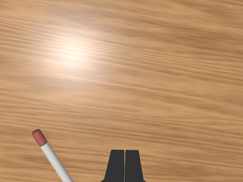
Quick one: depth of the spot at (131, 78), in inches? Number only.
8.0
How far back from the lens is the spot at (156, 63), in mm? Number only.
202
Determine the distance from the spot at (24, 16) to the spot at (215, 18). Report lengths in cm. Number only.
16.0
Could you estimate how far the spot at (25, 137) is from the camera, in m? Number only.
0.208
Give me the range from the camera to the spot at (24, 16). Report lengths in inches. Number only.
7.4
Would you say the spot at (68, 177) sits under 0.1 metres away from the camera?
no
